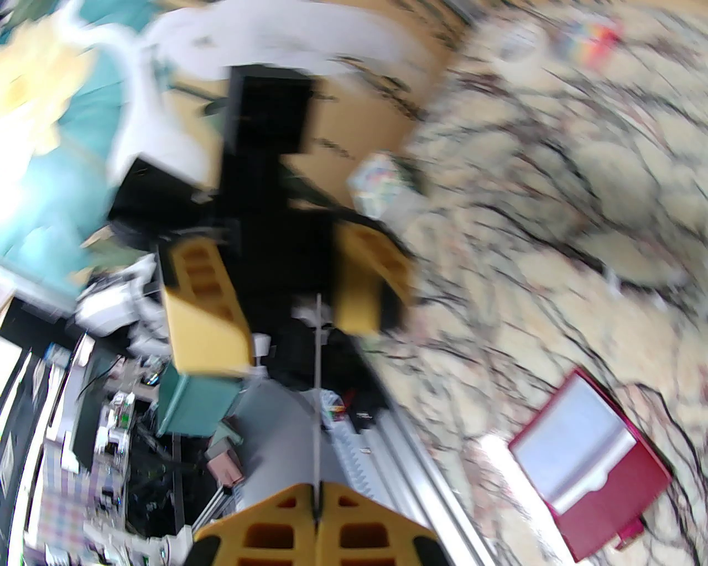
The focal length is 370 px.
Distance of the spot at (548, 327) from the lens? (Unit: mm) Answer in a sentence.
The camera is separated from the spot at (548, 327) by 311 millimeters.
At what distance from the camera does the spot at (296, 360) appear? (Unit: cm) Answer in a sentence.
From the lens, the spot at (296, 360) is about 47 centimeters away.
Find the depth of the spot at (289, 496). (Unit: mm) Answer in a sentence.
The distance between the lens and the spot at (289, 496) is 77 millimeters.
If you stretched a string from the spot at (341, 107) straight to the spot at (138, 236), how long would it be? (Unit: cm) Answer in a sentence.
The Euclidean distance from the spot at (341, 107) to the spot at (138, 236) measures 54 centimeters.
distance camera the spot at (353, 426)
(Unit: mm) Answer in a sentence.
The spot at (353, 426) has a depth from the camera of 506 millimeters.
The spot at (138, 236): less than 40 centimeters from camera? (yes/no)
yes
